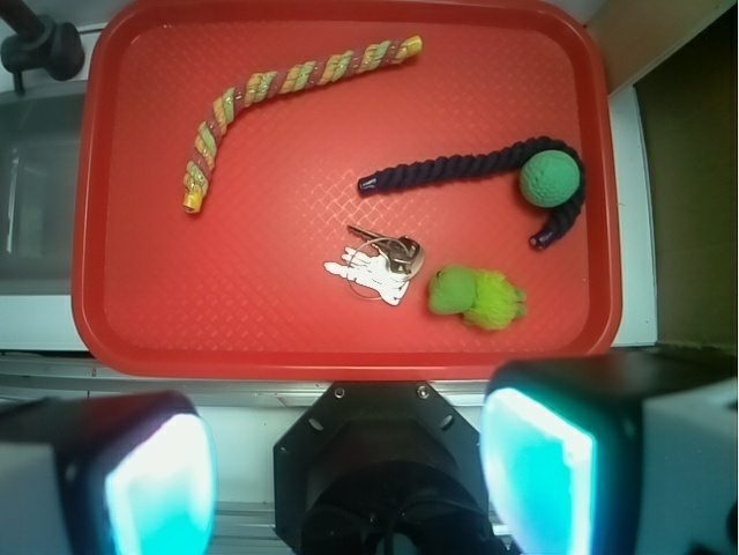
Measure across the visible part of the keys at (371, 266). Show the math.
Actual size ≈ 4.2 cm
Edges: (359, 287), (389, 237)
Apparent size = √((389 − 359)² + (287 − 237)²) = 58 px
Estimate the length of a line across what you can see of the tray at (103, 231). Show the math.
Actual size ≈ 40.3 cm
Edges: (77, 190), (614, 190)
Apparent size = 614 − 77 = 537 px
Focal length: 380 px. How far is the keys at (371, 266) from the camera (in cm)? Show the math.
Distance = focal length × actual size ÷ apparent size = 380 × 4.2 ÷ 58 = 27.5 cm
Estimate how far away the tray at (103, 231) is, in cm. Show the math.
Distance = focal length × actual size ÷ apparent size = 380 × 40.3 ÷ 537 = 28.5 cm
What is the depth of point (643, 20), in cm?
23.7
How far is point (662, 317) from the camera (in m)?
0.288
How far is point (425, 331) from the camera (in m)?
0.282
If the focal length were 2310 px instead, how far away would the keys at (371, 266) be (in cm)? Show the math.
Distance = focal length × actual size ÷ apparent size = 2310 × 4.2 ÷ 58 = 167.3 cm
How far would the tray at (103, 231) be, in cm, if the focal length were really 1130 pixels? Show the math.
Distance = focal length × actual size ÷ apparent size = 1130 × 40.3 ÷ 537 = 84.8 cm
